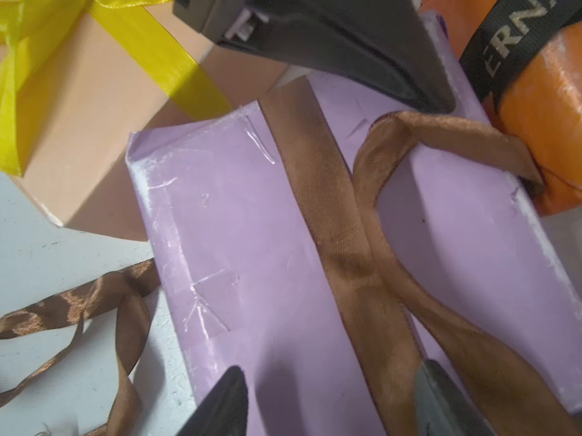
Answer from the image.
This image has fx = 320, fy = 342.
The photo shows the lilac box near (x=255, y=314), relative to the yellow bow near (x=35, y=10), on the right.
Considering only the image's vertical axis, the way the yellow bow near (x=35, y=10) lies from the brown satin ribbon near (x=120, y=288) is up.
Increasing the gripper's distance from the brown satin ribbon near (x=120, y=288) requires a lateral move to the right.
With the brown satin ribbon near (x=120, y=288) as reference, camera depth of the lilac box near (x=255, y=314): closer.
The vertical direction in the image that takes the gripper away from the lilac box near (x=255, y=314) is down.
